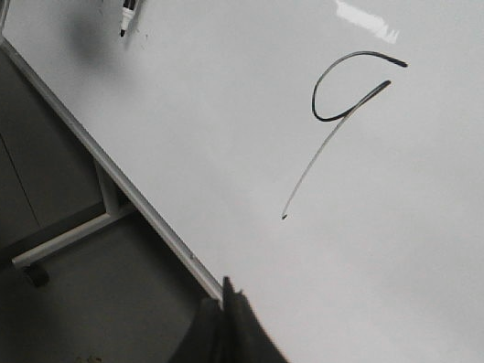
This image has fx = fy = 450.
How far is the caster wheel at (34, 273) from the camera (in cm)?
125.2
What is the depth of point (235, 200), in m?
0.444
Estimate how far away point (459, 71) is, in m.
0.303
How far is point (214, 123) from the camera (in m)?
0.459
